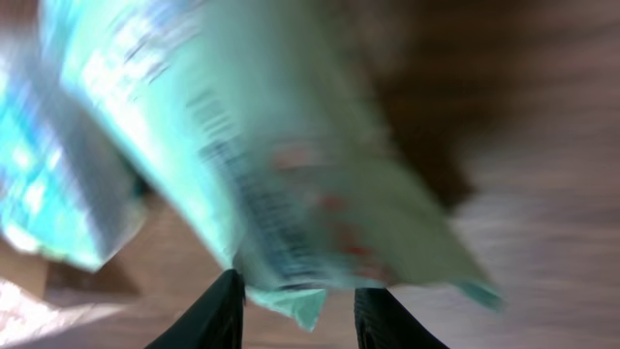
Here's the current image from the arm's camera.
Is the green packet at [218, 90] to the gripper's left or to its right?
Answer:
Looks like left.
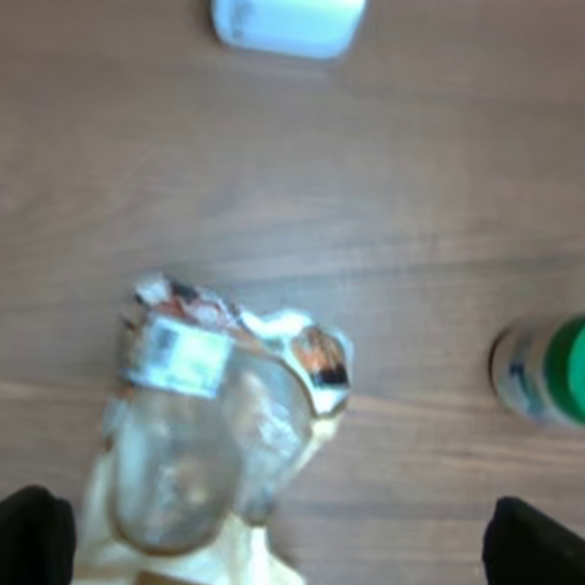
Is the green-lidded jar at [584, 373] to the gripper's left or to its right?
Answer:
Looks like right.
